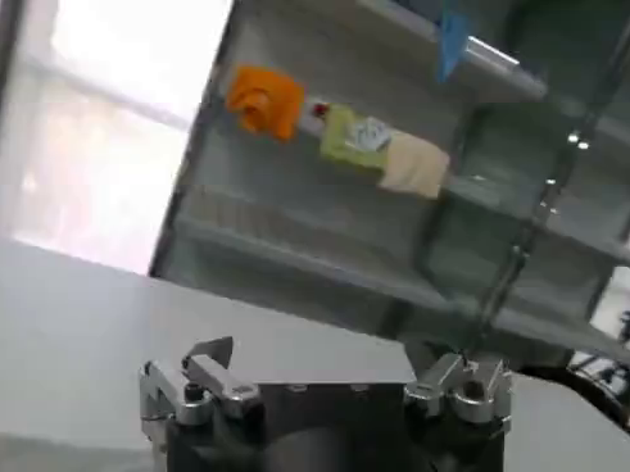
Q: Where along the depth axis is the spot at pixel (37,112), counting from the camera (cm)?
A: 148.4 cm.
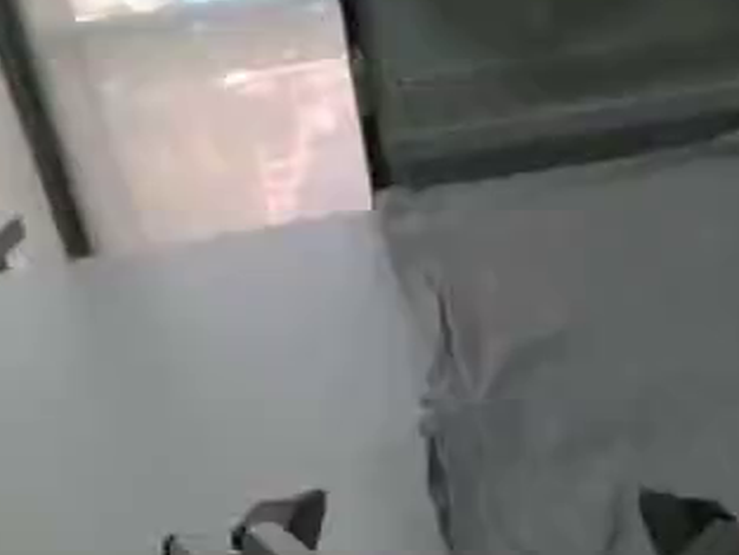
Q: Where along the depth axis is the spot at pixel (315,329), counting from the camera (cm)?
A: 42.5 cm.
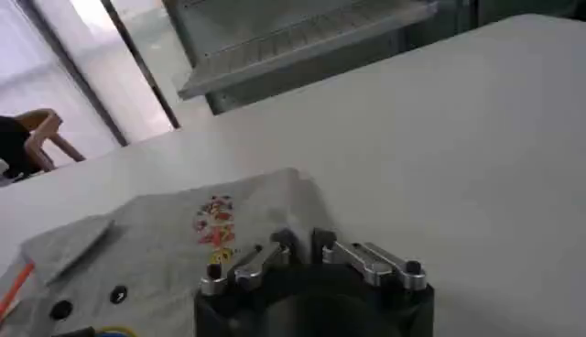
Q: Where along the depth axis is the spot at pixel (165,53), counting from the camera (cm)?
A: 153.7 cm.
